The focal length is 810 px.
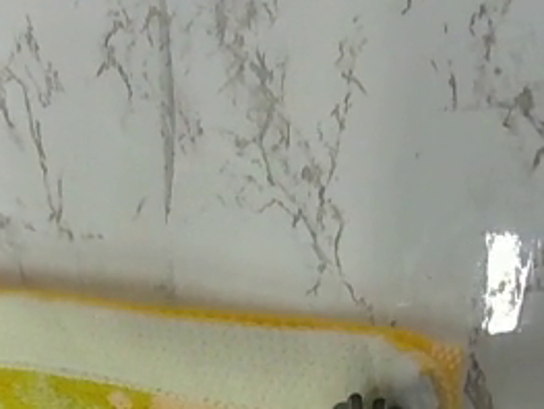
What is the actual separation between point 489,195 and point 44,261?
0.392ft

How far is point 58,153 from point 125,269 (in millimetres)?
33

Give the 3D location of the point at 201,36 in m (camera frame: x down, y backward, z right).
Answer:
(-0.034, -0.177, -0.014)

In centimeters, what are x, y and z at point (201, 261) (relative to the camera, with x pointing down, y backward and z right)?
(1.3, -18.2, -1.5)

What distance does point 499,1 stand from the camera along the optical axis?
139 millimetres

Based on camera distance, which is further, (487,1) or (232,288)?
(232,288)

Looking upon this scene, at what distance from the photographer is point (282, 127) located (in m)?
0.17

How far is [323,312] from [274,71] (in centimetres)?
4.9

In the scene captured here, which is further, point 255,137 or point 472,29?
point 255,137

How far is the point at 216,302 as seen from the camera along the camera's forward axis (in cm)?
18.0

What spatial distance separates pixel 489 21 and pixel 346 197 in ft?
0.14

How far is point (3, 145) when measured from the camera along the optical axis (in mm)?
217

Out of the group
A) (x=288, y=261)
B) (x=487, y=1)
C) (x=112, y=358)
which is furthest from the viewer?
(x=112, y=358)

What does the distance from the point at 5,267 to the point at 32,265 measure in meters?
0.01

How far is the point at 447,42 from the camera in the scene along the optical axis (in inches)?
5.70

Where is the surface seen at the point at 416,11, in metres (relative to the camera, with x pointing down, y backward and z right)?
(-0.034, -0.148, 0.026)

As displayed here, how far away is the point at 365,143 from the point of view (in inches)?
6.12

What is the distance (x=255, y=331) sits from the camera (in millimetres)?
171

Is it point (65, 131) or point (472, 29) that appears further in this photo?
point (65, 131)

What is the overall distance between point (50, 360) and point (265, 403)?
0.212 feet

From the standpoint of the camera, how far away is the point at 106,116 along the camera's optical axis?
195mm

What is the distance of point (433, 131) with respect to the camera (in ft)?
0.48

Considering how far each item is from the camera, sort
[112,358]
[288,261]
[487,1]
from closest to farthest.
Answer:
1. [487,1]
2. [288,261]
3. [112,358]
